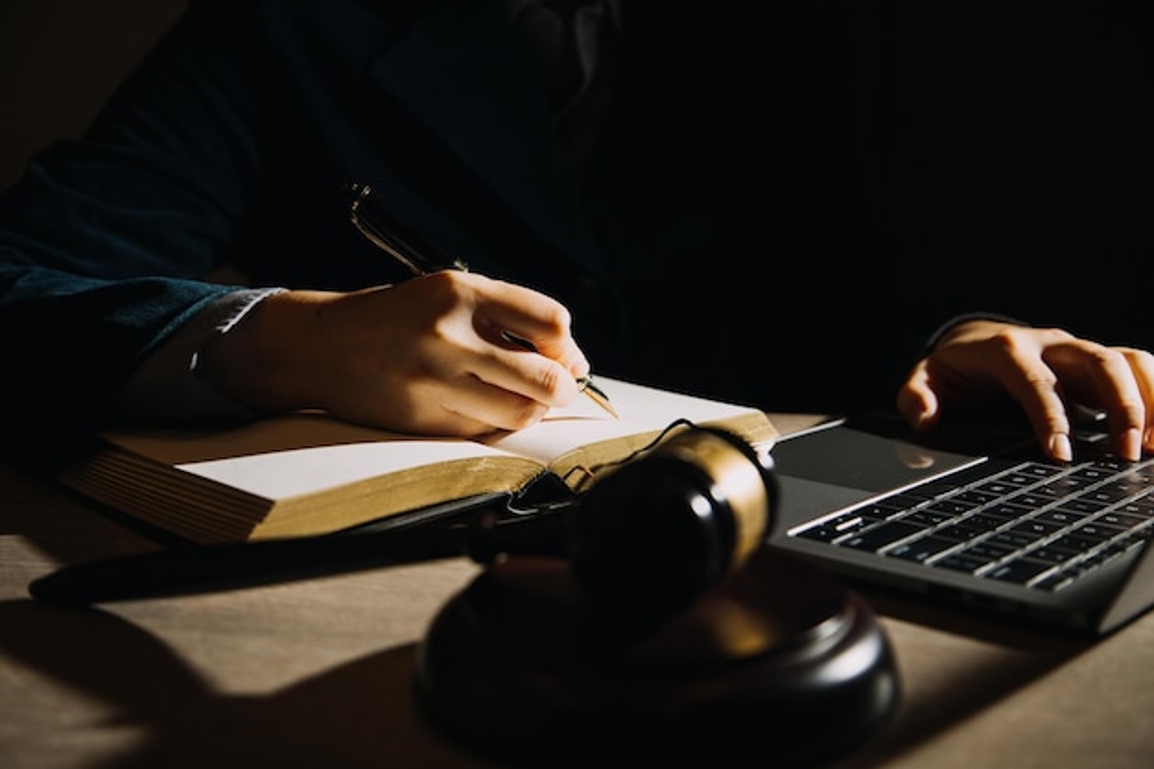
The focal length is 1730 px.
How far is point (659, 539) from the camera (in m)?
0.449
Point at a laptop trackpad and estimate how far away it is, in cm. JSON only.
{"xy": [852, 469], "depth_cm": 67.7}
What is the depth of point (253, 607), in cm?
54.5
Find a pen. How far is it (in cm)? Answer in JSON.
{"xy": [428, 260], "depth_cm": 71.7}
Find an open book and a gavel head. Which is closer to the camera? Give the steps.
Open book: at (375, 465), depth ≈ 60.9 cm
Gavel head: at (671, 522), depth ≈ 44.9 cm
Comparison: 44.9 < 60.9
Closer: gavel head
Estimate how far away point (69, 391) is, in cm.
69.2
